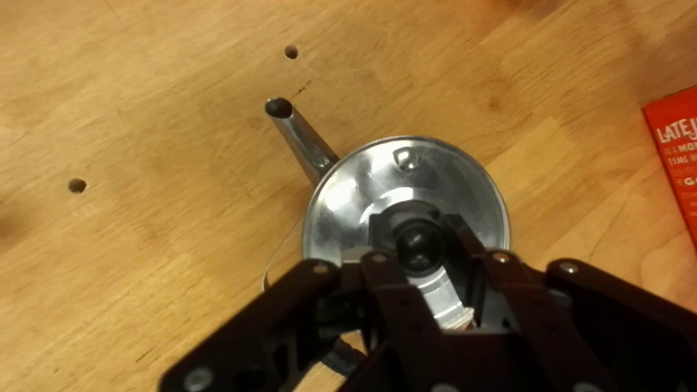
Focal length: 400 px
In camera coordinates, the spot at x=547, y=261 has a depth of 29.5 centimeters.
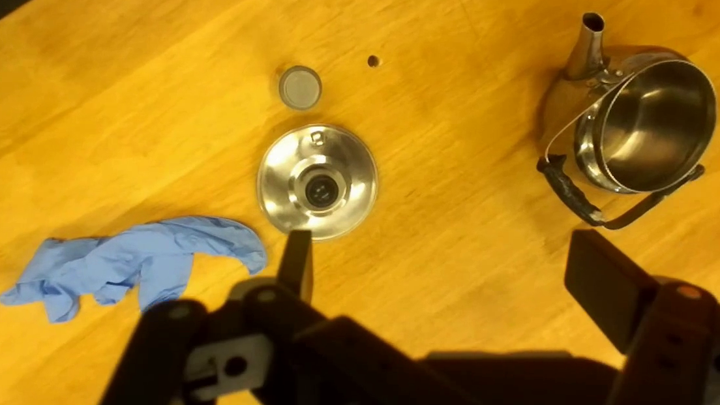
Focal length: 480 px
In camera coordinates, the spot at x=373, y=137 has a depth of 38.1 centimeters.
